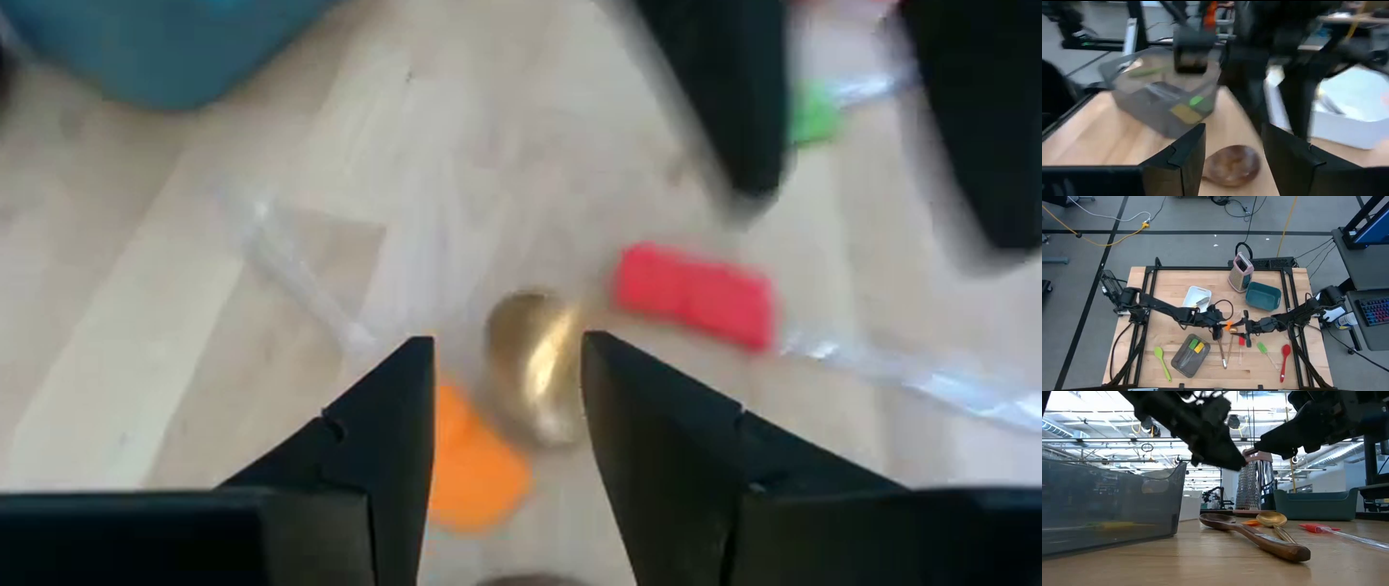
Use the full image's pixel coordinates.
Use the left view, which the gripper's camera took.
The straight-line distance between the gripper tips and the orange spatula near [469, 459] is 4 in.
